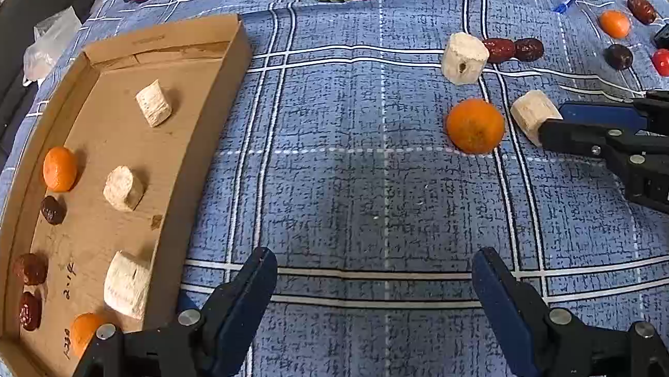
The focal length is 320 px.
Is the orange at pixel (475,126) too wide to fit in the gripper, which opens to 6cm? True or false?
false
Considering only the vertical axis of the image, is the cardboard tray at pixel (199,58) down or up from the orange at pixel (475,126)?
up
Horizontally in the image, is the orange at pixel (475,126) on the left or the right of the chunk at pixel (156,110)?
right
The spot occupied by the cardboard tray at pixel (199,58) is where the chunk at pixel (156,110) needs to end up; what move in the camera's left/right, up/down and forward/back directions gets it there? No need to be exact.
1cm to the right, then 5cm up, then 4cm forward
